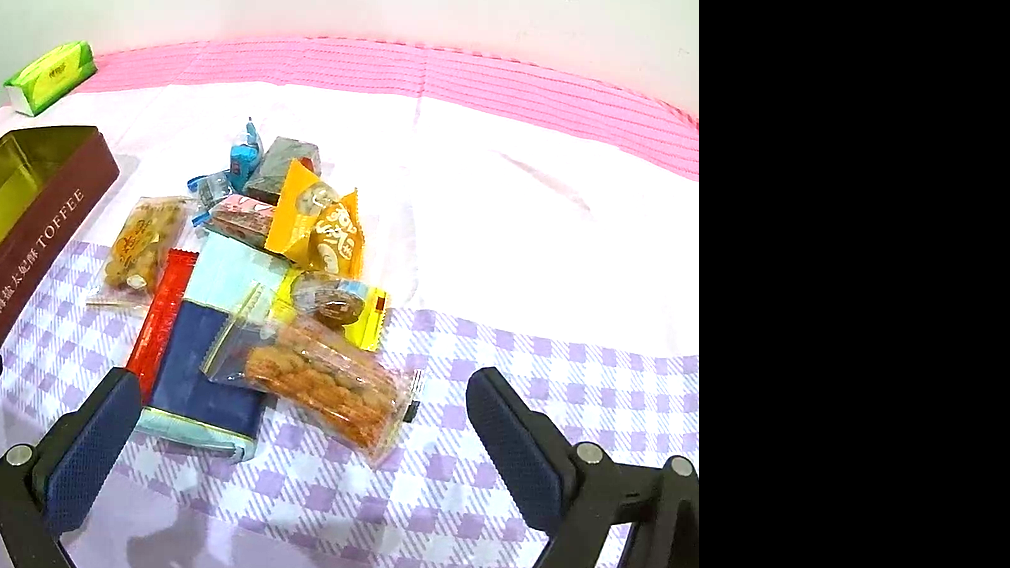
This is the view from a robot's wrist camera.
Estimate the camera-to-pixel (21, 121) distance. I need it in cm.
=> 38.7 cm
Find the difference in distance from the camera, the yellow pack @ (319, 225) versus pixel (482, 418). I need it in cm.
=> 11.6 cm
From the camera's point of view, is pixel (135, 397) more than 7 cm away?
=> Yes
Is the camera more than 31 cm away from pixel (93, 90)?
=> Yes
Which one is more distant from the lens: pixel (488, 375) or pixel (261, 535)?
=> Pixel (261, 535)
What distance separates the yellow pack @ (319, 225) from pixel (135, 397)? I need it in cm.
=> 14.4 cm
